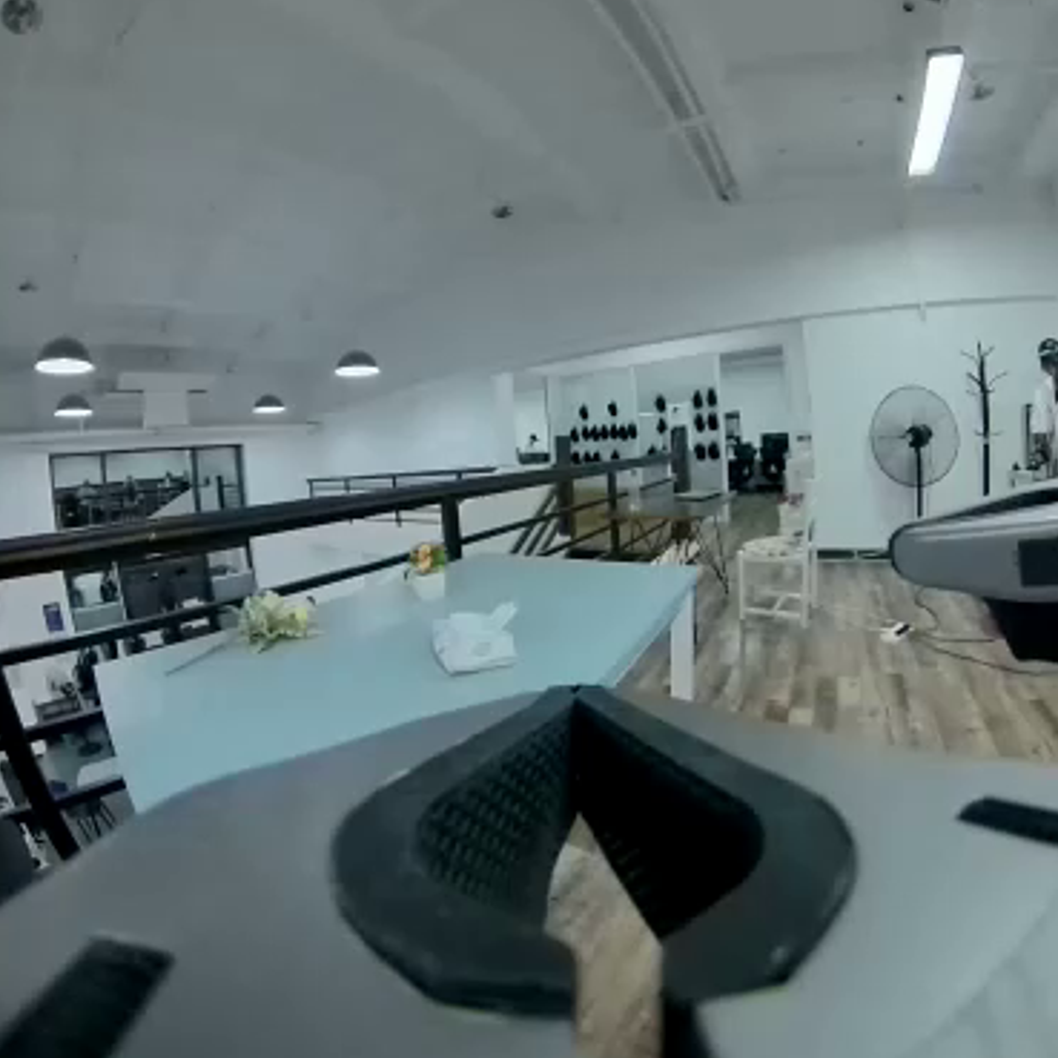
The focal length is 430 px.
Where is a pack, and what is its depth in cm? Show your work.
Pixel: (477, 637)
Opposite edges: (433, 648), (512, 633)
Apparent span = sqrt((512 - 433)^2 + (648 - 633)^2) = 80 px
Actual span ≈ 13.3 cm
Distance = focal length * actual span / apparent span = 430 * 13.3 / 80 = 71.5 cm
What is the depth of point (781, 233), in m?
3.319
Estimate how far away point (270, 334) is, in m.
4.927
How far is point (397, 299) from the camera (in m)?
5.010
